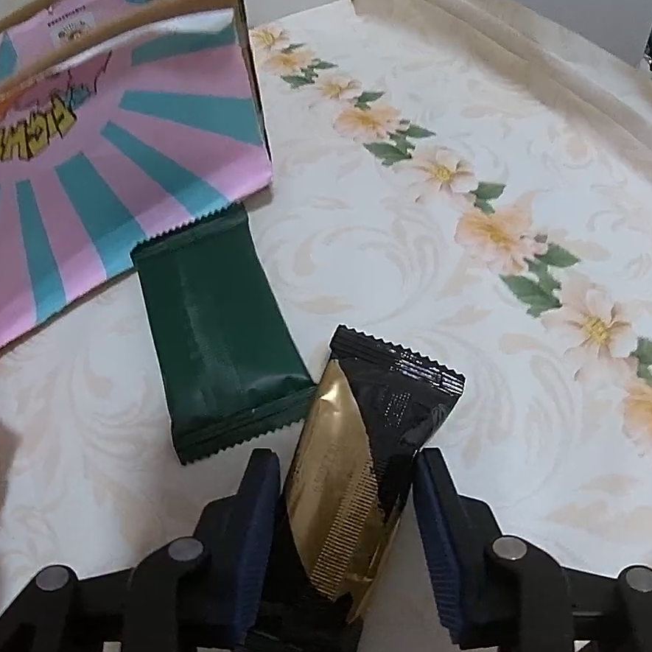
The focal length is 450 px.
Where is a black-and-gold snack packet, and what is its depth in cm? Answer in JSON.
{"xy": [380, 399], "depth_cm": 12.5}
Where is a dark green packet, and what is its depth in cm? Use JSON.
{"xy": [237, 379], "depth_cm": 14.9}
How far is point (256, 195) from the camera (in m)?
0.197
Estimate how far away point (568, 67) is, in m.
0.193
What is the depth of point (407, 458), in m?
0.119
